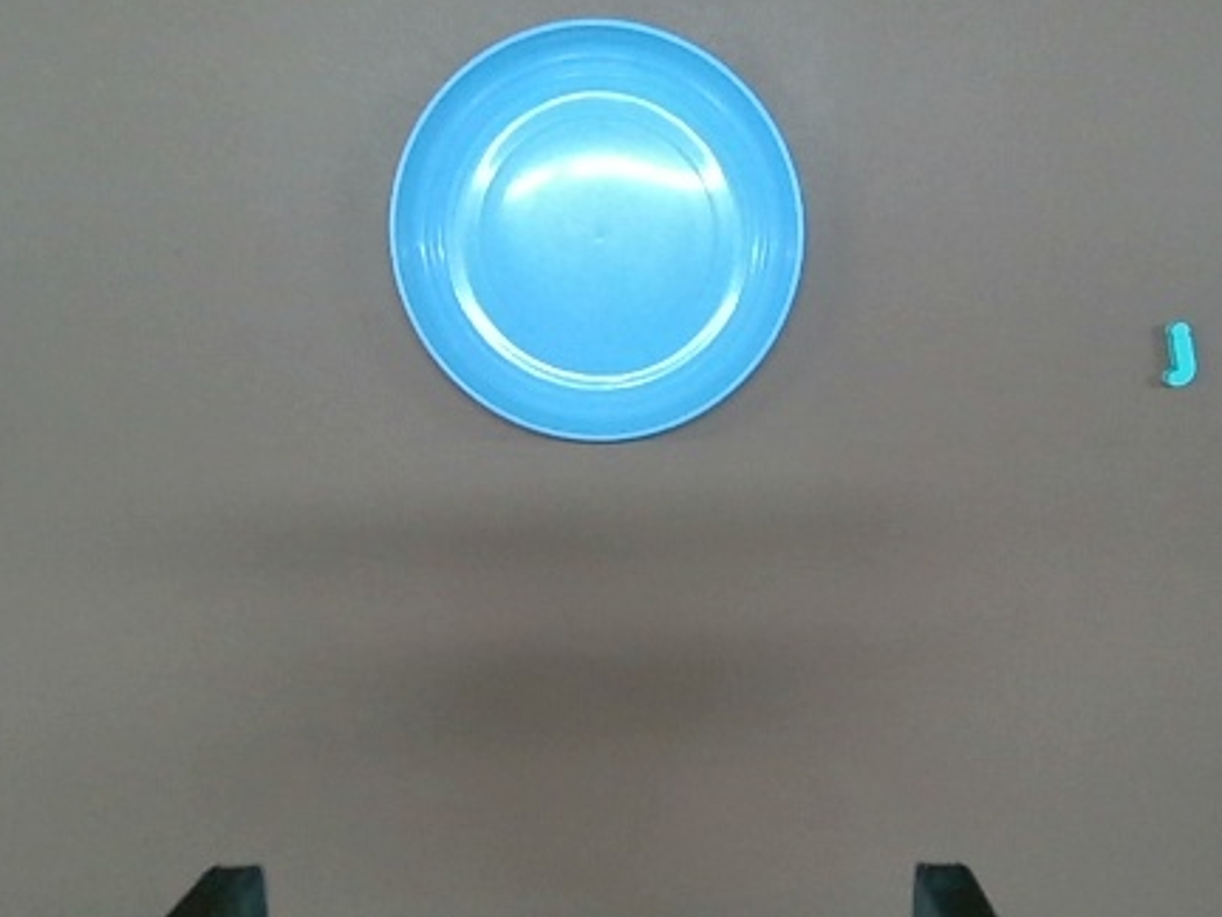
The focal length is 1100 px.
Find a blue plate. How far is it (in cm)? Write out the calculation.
Position in the image: (592, 208)
Edges: (596, 21), (596, 440)
Size in the image = 440 − 21 = 419 px
Actual size ≈ 19.9 cm
Depth = focal length × actual size / size in the image = 1100 × 19.9 / 419 = 52.2 cm
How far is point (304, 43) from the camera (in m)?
0.523
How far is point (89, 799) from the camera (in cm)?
58.3
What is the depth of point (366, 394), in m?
0.555
